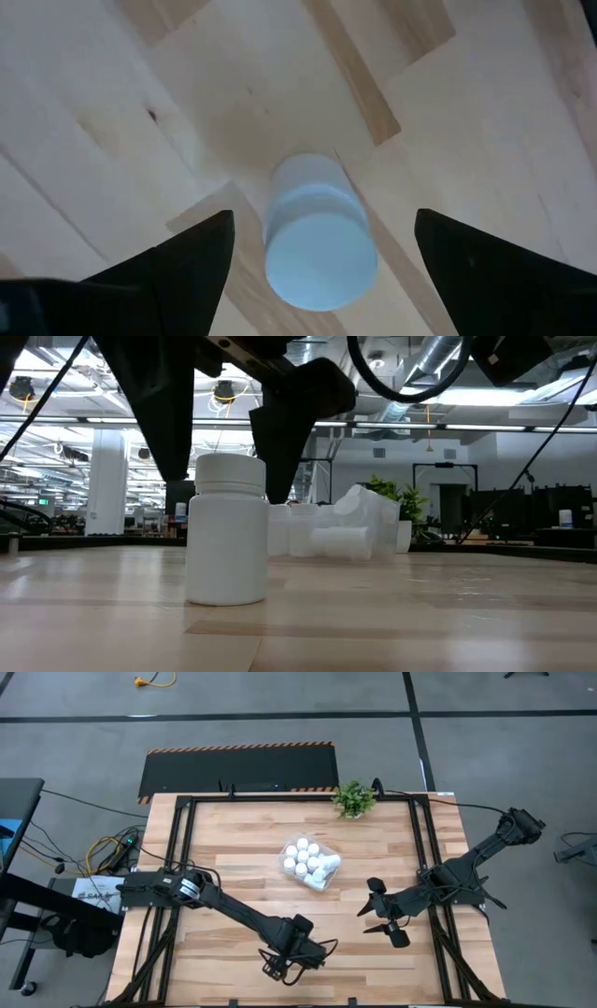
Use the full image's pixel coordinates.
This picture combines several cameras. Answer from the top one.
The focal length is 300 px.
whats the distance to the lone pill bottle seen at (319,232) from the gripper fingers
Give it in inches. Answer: 0.8
